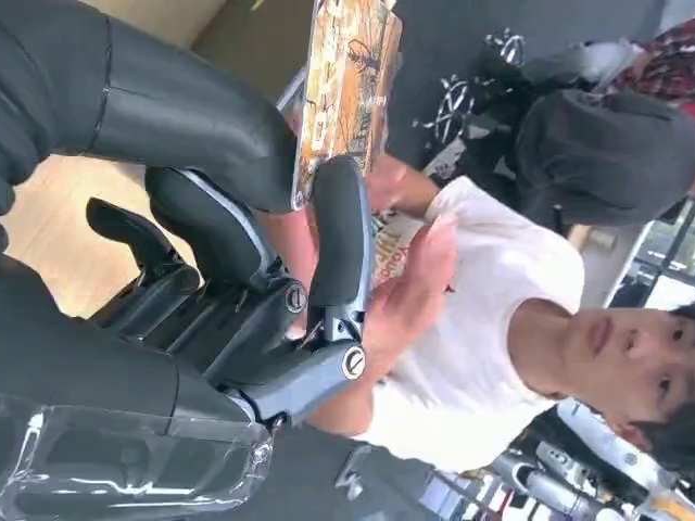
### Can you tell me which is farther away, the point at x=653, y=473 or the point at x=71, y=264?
point at x=653, y=473

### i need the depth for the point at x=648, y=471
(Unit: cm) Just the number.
150

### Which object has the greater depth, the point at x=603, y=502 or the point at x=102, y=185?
point at x=603, y=502

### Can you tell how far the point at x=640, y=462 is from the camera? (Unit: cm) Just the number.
151

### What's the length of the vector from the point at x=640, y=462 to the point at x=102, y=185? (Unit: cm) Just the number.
175

